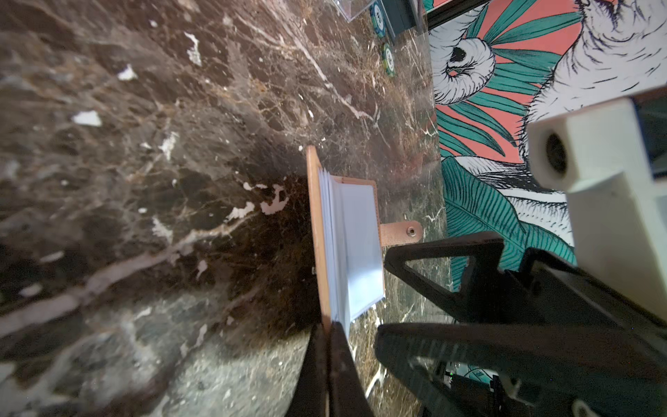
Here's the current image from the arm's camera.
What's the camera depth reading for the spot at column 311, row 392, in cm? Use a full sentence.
The distance between the lens and the spot at column 311, row 392 is 6.2 centimetres.

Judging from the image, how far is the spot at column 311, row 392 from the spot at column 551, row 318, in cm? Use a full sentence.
The spot at column 311, row 392 and the spot at column 551, row 318 sit about 11.7 centimetres from each other.

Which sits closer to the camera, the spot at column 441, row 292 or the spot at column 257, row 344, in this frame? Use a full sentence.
Of the spot at column 441, row 292 and the spot at column 257, row 344, the one in front from the camera's view is the spot at column 257, row 344.

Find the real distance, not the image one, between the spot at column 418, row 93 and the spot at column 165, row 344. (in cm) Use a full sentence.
A string stretched from the spot at column 418, row 93 to the spot at column 165, row 344 would measure 49.8 centimetres.

